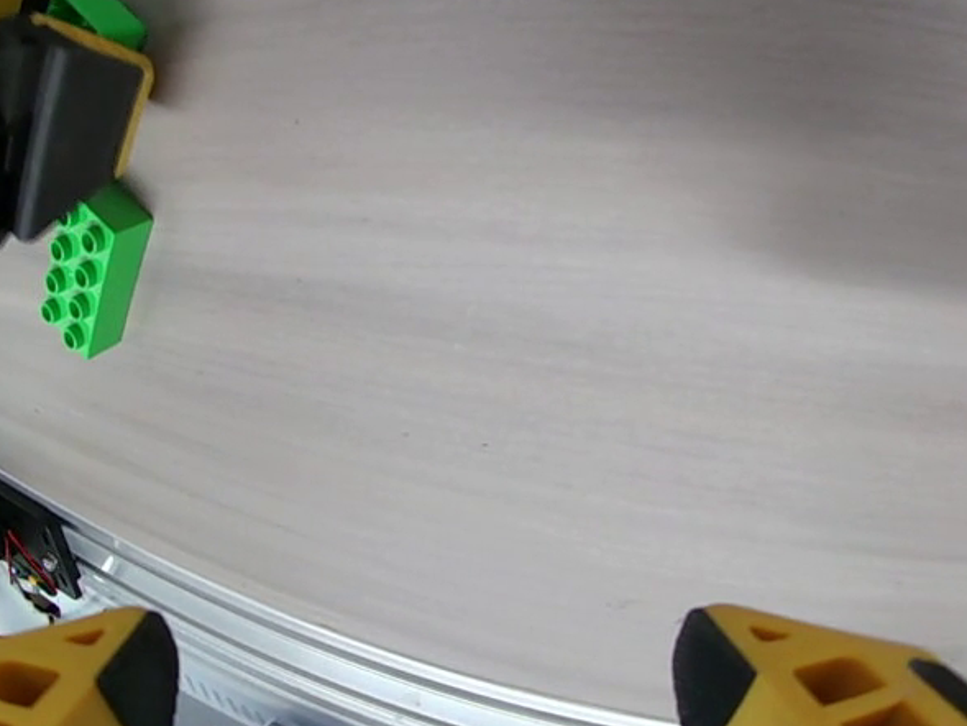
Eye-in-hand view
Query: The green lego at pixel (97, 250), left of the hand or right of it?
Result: Left
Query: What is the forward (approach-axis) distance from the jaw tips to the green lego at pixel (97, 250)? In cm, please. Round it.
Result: 14 cm
